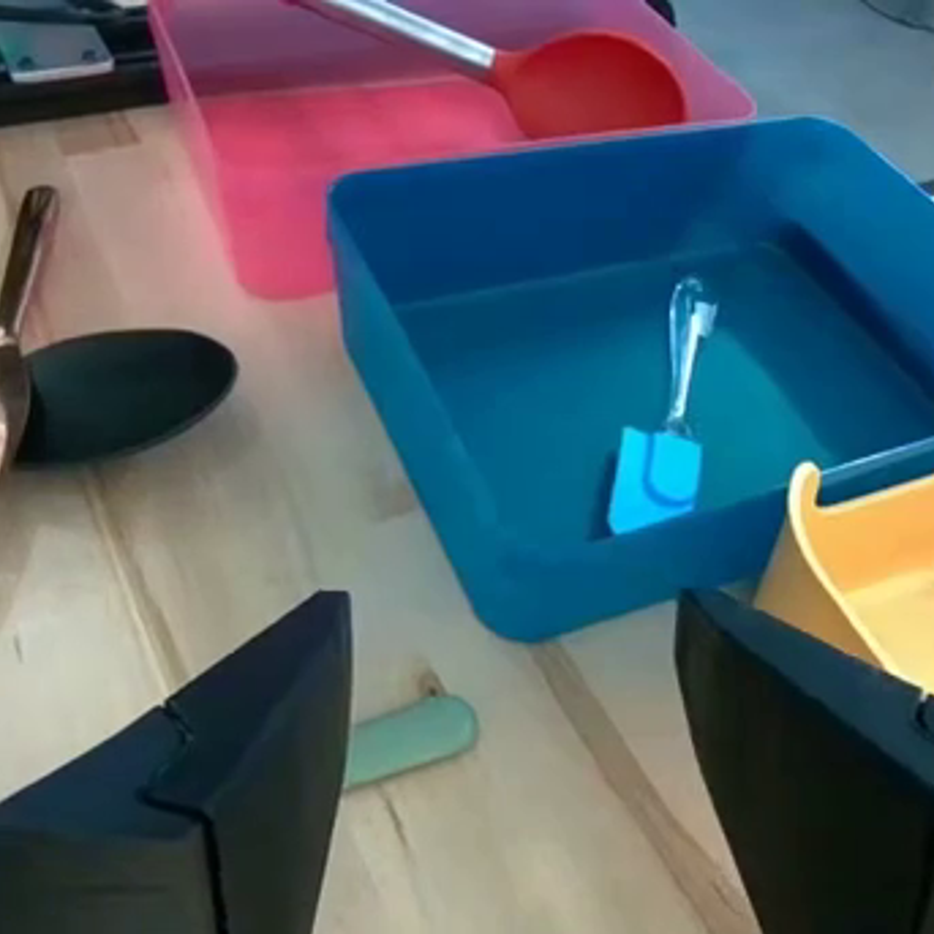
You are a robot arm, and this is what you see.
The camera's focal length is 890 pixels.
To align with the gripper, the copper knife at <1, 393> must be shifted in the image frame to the right.
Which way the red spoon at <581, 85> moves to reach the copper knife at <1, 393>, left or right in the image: left.
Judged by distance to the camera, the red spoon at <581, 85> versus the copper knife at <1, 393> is farther.
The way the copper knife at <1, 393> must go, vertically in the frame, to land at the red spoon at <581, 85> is up.
